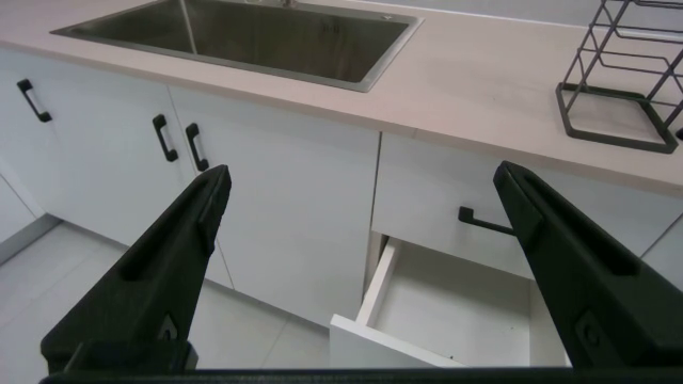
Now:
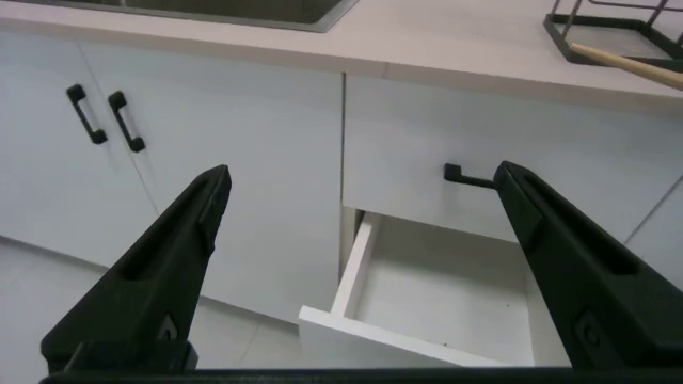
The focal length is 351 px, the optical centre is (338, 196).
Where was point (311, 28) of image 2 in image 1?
[355, 87]
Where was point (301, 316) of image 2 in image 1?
[332, 322]
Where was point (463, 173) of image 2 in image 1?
[475, 216]
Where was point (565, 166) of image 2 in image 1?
hidden
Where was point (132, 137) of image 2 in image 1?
[200, 158]
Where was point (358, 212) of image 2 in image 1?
[383, 237]
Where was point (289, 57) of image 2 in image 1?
[338, 116]
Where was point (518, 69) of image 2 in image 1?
[524, 141]
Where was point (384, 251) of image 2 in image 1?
[405, 271]
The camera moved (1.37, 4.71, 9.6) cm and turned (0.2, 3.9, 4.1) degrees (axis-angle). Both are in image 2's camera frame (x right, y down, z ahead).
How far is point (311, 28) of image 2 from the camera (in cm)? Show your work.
In image 1: (355, 87)
Lens distortion: small
Without the rotation = (355, 87) rotated by (-0.2, -3.9, -4.1) degrees = (323, 88)
Parallax in y = 88 - 28 = 60 px
Pixels from centre = 88 - 196 = -108 px
Depth = (focal length * move down - pixels from centre * move ahead) / parallax = (351 * 4.71 - (-108) * 9.6) / 60 = (1653.21 - (-1036.8)) / 60 = 2690.01 / 60 = 44.8 cm
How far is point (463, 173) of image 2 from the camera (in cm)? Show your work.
In image 1: (475, 216)
Lens distortion: small
Without the rotation = (475, 216) rotated by (-0.2, -3.9, -4.1) degrees = (449, 208)
Parallax in y = 208 - 173 = 35 px
Pixels from centre = 208 - 196 = 12 px
Depth = (focal length * move down - pixels from centre * move ahead) / parallax = (351 * 4.71 - 12 * 9.6) / 35 = (1653.21 - 115.2) / 35 = 1538.01 / 35 = 43.9 cm
